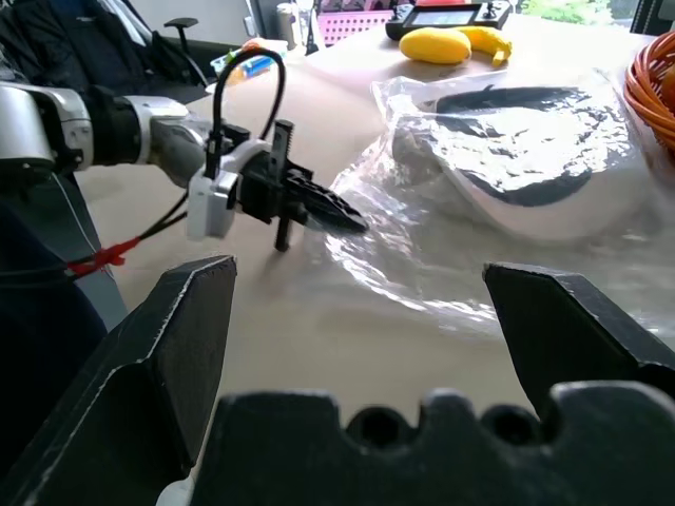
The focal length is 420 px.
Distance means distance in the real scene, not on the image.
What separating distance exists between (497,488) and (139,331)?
5.2 cm

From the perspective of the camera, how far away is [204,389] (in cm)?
7.5

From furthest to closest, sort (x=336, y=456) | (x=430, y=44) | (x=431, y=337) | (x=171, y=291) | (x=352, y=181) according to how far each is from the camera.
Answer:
(x=430, y=44), (x=352, y=181), (x=431, y=337), (x=171, y=291), (x=336, y=456)

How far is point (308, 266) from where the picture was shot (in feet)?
1.100

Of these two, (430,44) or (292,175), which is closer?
(292,175)

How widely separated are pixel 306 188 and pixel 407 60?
44.0cm

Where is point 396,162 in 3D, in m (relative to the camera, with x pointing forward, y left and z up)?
(0.367, -0.056, 0.079)

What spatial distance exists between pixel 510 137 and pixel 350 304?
0.633ft

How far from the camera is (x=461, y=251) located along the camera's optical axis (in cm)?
30.4

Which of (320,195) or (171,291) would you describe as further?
(320,195)

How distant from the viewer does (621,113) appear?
1.104ft

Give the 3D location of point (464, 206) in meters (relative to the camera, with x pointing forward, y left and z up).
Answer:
(0.318, -0.101, 0.035)

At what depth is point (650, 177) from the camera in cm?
30.5

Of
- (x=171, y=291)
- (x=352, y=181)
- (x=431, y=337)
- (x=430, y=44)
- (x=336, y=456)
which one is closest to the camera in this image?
(x=336, y=456)

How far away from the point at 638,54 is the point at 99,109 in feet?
1.502

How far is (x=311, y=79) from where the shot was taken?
643 mm

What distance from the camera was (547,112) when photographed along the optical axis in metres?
0.354

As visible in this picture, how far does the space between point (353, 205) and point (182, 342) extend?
30.6cm

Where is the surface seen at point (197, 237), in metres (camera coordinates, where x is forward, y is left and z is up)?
(0.268, 0.087, 0.009)

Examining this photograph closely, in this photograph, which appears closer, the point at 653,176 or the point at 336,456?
the point at 336,456

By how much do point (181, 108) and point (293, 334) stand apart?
0.215 m

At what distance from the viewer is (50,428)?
0.172 ft

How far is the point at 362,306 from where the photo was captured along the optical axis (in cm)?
29.4
